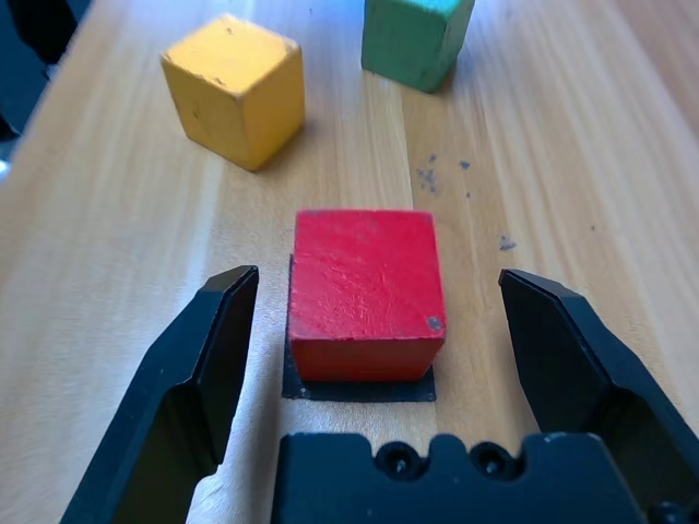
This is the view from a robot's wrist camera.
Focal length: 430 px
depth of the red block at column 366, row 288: 112 millimetres.
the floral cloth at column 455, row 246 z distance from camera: No floral cloth in view.
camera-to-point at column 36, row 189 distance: 175 millimetres.
